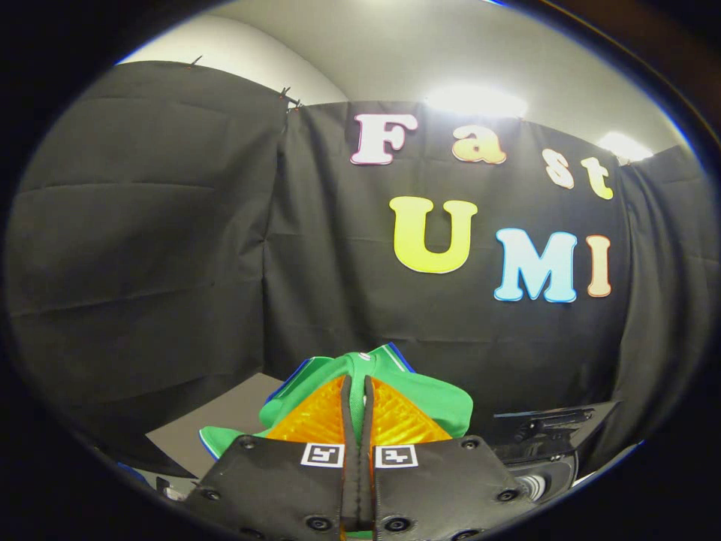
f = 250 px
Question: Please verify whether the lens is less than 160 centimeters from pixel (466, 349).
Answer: Yep

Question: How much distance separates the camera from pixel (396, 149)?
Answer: 89.8 centimeters

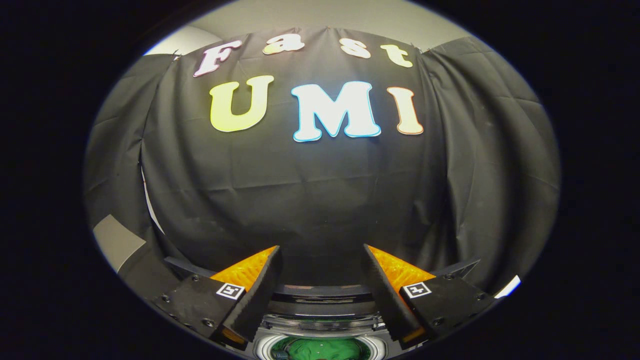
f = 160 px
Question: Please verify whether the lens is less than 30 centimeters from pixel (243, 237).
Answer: Nope

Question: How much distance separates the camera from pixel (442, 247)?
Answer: 64.4 centimeters

